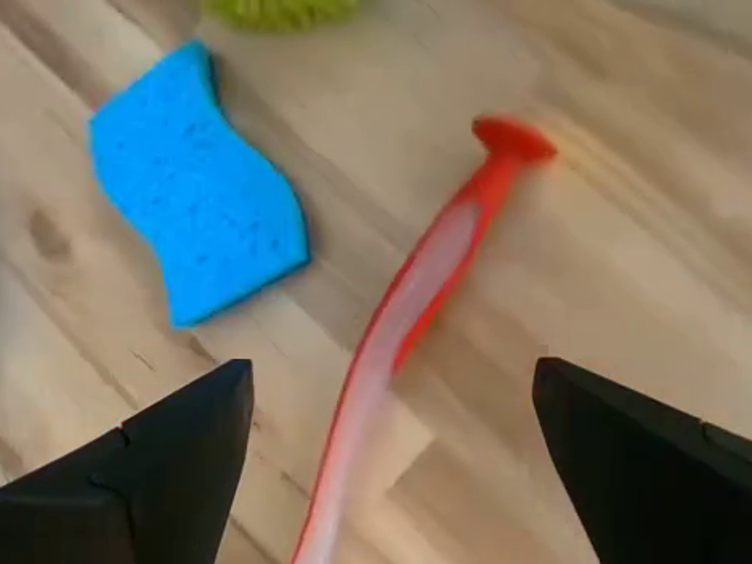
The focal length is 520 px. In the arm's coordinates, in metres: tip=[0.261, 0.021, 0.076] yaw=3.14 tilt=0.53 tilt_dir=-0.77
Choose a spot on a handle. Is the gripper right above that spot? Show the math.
Handle: pixel (420, 305)
Spot straight below the gripper: (477, 338)
Error right in the image ~ -0.015 m
Error up in the image ~ 0.013 m
Image right, in the arm's axes = (cos(yaw), sin(yaw)) = (cos(3.14), sin(3.14)) = (-1.000, 0.002)
Image up, in the arm's axes = (-sin(yaw), cos(yaw)) = (-0.002, -1.000)
Move = error right * image right + error up * image up = -0.015 * (-1.000, 0.002) + 0.013 * (-0.002, -1.000) = (0.015, -0.013) m
Goal = tip + move = (0.261, 0.021) + (0.015, -0.013) = (0.276, 0.008) m
Length of the move = sqrt(0.015**2 + (-0.013)**2) = 0.01985 m
Lined up (within 0.02 m)? 0.01985 < 0.02, so yes
